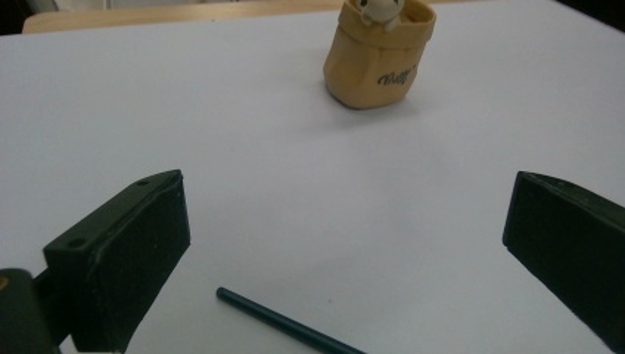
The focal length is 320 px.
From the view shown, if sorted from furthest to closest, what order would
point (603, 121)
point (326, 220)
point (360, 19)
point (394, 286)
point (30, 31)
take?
point (30, 31), point (603, 121), point (360, 19), point (326, 220), point (394, 286)

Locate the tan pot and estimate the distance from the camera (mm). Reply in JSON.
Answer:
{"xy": [378, 56], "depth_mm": 251}

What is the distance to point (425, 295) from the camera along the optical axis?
182mm

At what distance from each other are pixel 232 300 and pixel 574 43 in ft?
1.84

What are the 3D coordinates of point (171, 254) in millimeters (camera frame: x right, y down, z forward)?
(-37, 20, 83)

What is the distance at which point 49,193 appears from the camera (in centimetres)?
19.6

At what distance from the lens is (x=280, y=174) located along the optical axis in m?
0.23

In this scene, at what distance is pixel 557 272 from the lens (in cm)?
7.6

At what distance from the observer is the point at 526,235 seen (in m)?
0.09

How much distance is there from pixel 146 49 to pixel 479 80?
0.35 meters

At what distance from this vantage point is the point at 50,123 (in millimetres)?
236

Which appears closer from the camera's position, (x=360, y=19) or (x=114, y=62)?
(x=360, y=19)

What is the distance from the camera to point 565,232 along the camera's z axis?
7.4 centimetres

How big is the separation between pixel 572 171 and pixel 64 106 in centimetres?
41.9

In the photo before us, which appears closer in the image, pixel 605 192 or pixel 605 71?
pixel 605 192

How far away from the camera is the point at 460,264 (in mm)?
198

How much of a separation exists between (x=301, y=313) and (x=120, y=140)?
179mm

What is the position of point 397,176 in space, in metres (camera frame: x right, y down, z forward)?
(0.064, -0.001, 0.241)
